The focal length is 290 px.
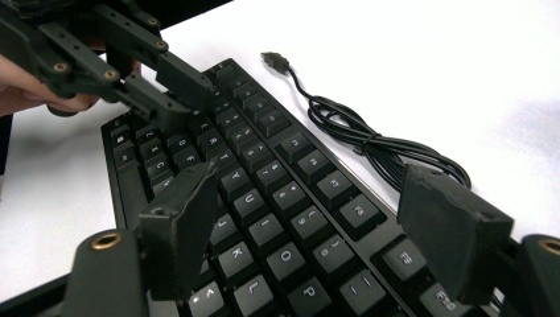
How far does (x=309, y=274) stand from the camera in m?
0.124

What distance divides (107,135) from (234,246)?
16.0cm

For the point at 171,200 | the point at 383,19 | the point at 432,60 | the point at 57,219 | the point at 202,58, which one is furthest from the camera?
the point at 202,58

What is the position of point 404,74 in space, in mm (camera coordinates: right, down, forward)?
(99, -66, 227)

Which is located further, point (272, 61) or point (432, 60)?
point (272, 61)

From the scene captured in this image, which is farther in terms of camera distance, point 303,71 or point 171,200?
point 303,71

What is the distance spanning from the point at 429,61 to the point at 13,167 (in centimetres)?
36.8

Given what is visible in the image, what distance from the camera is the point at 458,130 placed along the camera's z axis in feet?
0.593

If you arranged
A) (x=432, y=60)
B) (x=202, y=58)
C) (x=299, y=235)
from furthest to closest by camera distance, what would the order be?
(x=202, y=58) > (x=432, y=60) > (x=299, y=235)

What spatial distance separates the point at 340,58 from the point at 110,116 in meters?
0.222

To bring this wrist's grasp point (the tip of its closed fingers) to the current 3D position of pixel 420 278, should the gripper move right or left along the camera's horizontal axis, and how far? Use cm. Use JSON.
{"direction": "right", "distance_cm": 4.6}

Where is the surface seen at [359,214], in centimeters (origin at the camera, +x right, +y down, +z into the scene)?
(3.7, 2.6, 13.3)

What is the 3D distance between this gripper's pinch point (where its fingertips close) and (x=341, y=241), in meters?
0.038

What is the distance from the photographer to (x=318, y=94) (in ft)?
0.764

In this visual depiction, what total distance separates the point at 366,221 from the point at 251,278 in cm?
5.8

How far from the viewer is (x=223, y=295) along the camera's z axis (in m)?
0.127

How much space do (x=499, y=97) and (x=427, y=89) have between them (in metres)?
0.045

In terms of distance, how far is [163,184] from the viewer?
17.6 cm

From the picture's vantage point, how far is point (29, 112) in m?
0.312

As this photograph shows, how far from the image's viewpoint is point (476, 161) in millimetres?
163

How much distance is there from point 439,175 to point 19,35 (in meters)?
0.211

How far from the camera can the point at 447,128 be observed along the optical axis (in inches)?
7.21

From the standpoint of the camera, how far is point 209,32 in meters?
0.352

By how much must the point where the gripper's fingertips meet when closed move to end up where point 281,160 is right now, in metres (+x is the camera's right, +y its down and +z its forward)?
(-0.007, -0.005, 0.057)

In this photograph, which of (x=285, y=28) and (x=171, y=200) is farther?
(x=285, y=28)

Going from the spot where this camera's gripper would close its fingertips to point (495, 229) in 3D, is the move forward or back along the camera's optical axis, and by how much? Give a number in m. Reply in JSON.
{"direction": "back", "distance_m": 0.051}

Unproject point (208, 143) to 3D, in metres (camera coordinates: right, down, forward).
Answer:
(-0.048, -0.010, 0.191)
